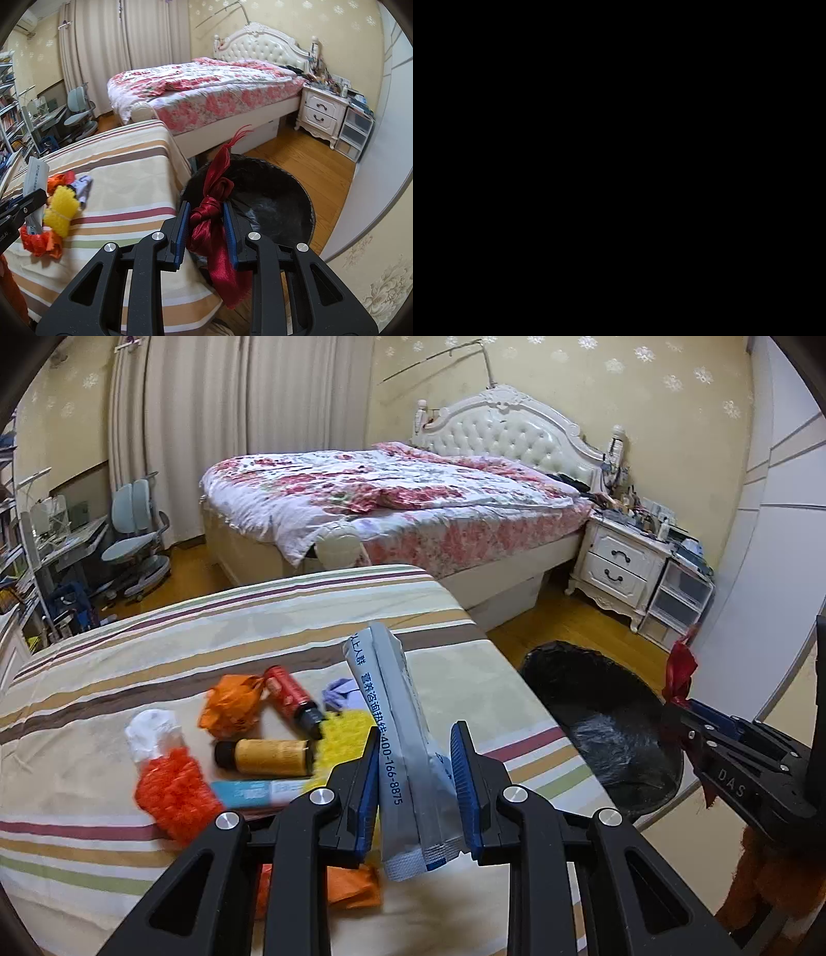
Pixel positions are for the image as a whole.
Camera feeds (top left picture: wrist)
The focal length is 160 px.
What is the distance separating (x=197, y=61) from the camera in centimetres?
213.7

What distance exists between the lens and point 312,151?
1.321 metres

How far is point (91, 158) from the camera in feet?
1.011

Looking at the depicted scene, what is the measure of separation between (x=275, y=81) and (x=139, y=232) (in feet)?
4.373

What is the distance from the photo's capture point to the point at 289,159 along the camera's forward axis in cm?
124.8

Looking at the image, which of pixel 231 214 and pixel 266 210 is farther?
pixel 266 210

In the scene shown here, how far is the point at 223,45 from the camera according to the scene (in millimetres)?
2230

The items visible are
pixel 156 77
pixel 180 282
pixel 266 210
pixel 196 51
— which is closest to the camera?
pixel 180 282

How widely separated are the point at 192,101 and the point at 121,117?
361 millimetres

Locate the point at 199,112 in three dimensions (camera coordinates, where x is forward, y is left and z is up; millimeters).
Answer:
(803, 37, 282)

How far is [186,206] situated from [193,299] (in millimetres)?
111

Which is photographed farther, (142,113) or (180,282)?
(142,113)

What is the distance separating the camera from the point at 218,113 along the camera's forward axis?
0.881m

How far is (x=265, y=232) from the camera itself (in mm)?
333

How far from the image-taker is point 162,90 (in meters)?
0.681

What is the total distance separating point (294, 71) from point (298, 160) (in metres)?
1.046

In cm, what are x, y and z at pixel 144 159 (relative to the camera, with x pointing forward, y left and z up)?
(29.1, 12.0, 1.5)
